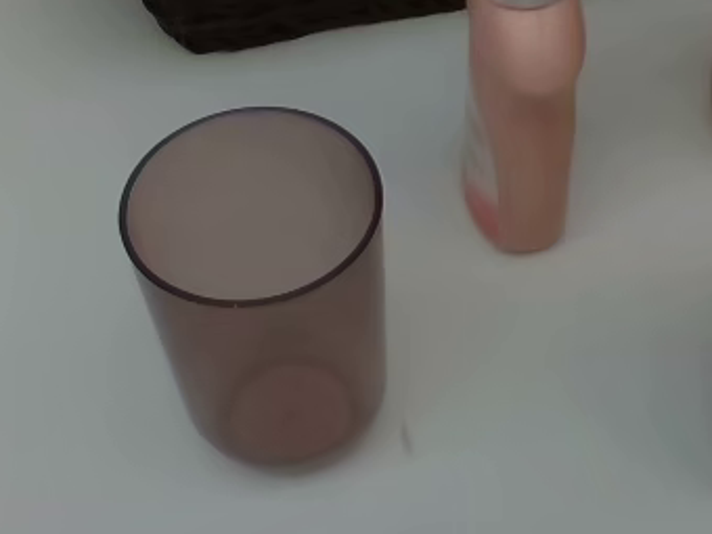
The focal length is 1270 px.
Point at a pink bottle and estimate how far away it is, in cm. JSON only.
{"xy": [528, 26], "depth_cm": 37.4}
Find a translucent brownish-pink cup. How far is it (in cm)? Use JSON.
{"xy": [252, 208], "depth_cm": 38.2}
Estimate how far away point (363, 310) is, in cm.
35.2
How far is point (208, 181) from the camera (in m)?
0.368
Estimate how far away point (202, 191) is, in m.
0.369
